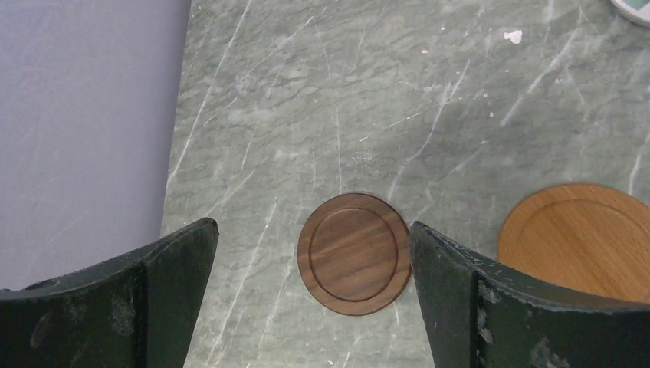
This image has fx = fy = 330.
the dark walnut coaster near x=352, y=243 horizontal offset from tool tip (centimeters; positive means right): 2.7
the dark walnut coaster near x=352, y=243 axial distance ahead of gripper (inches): 1.7
